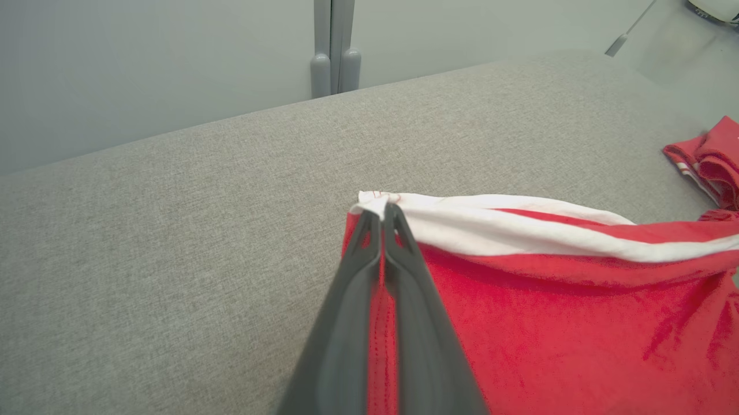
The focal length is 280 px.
Say whether point (258, 93) sits closer to the lens than point (185, 234) does.
No
Say whether point (160, 290) sits closer to the lens than point (546, 94) does.
Yes
Say whether point (178, 256) sits closer to the lens than point (492, 117) does.
Yes
Estimate the distance from the camera to point (310, 313). I need it in m. Leave out the unit.
0.166
How far apart are point (546, 94) and point (492, 117) in real space, point to point in m? Leave out the unit.
0.110
distance from point (185, 234) to point (310, 313) in m? Leave out the unit.
0.099
